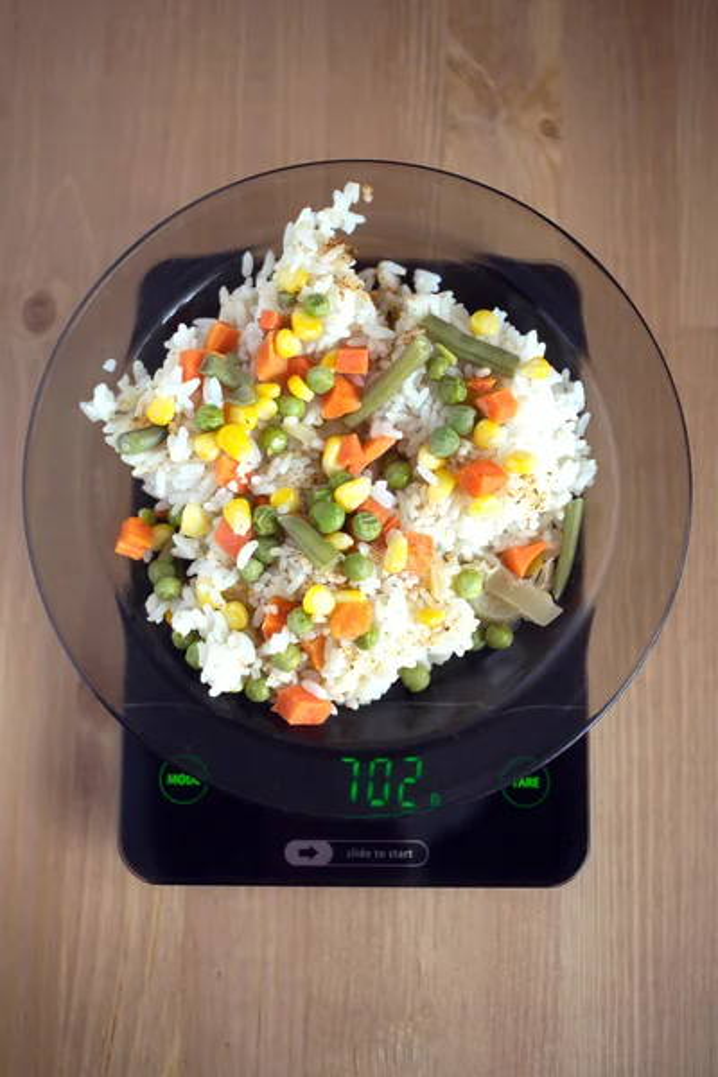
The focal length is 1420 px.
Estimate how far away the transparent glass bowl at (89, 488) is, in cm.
42.4
